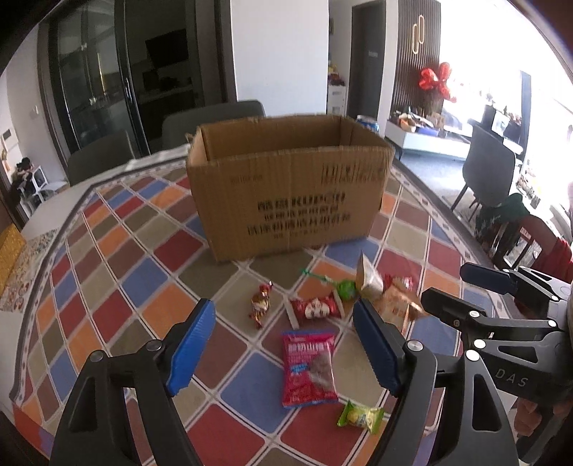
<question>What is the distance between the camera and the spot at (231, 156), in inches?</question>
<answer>around 12.9 in</answer>
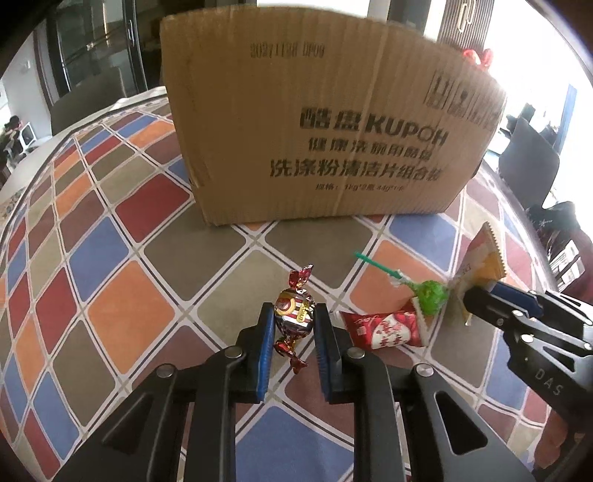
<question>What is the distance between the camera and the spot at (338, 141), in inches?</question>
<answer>around 4.6 in</answer>
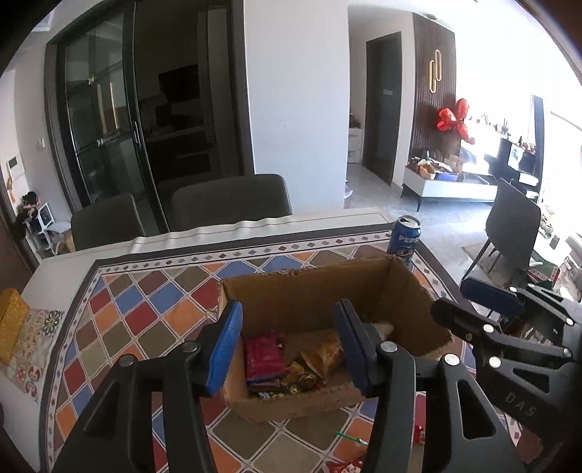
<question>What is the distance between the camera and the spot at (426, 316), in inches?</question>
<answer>around 8.6 in</answer>
